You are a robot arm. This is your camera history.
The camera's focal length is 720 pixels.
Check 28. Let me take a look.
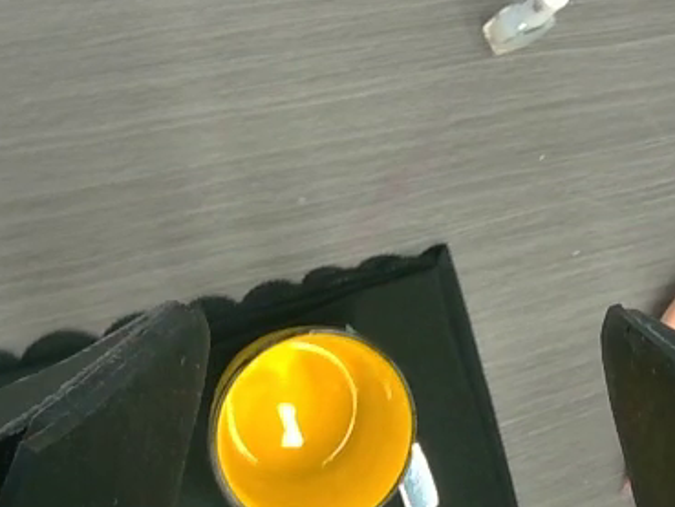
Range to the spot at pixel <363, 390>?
379 mm

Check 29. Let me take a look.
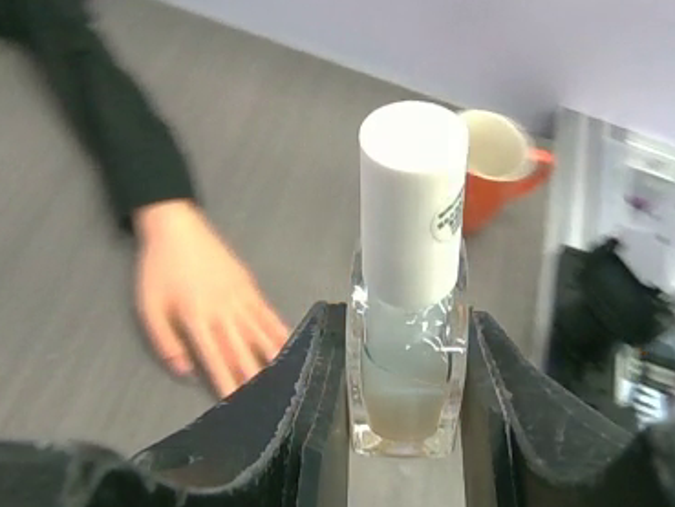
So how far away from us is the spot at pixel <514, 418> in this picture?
83 mm

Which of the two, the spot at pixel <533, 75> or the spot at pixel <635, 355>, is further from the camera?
the spot at pixel <533, 75>

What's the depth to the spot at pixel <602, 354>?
607 mm

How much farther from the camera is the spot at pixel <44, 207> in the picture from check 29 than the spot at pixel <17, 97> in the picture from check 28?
243 mm

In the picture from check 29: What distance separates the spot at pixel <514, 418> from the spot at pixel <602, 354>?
569 mm

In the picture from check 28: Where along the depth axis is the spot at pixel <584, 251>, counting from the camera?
441 mm

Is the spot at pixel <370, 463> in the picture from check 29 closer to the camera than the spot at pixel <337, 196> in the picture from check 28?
no

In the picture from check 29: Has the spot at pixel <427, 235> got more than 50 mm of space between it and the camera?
yes

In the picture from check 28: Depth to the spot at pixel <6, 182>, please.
383 mm

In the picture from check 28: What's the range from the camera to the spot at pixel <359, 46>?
424 mm

